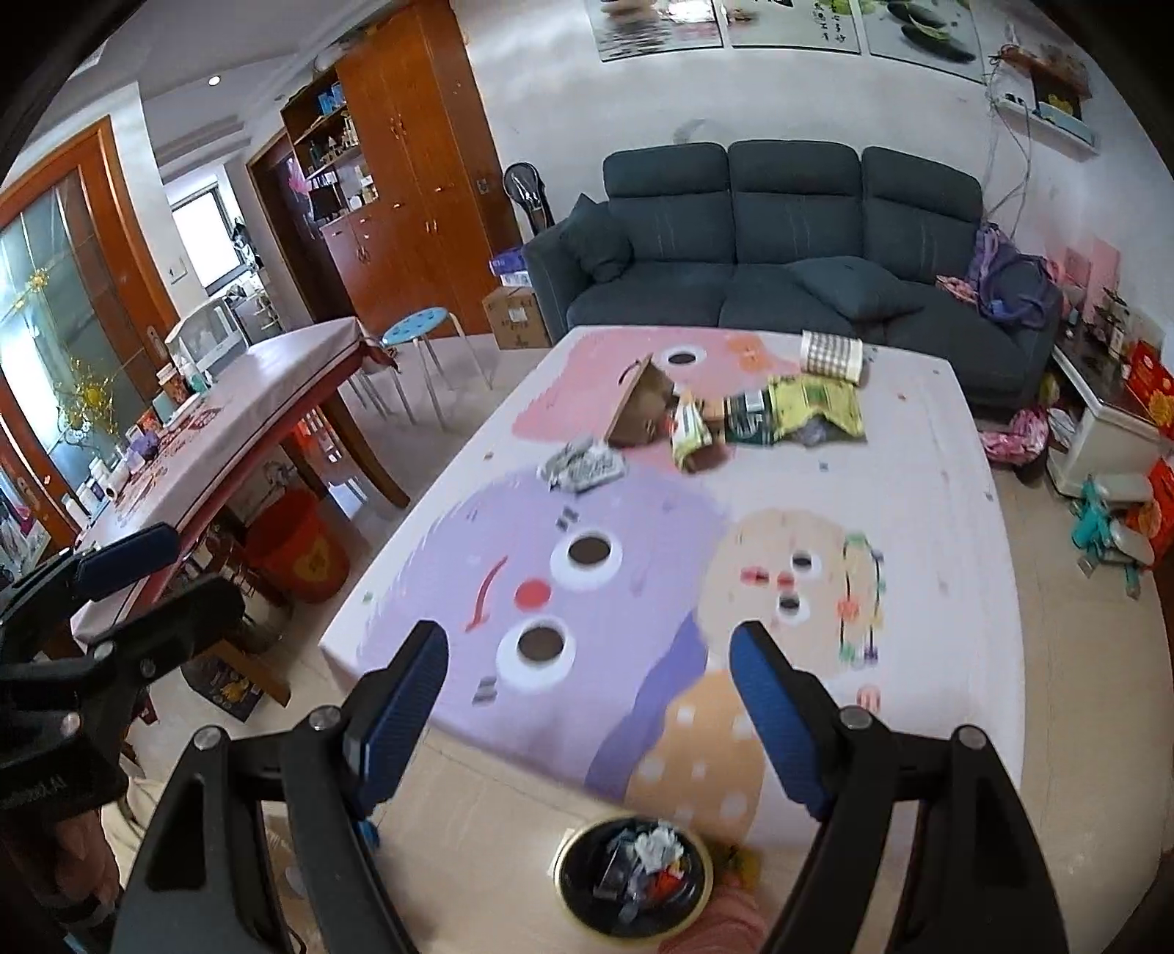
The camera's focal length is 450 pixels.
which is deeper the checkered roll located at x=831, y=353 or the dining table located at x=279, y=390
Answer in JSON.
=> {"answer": "dining table"}
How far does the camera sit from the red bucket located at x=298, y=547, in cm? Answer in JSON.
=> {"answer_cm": 119.1}
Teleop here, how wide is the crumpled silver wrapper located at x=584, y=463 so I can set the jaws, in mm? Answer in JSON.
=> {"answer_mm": 88}
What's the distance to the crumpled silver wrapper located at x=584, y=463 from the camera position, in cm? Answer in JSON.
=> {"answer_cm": 50.0}
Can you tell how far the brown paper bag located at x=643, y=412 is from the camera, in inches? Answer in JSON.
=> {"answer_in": 18.1}
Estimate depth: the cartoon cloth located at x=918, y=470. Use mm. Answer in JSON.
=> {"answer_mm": 389}
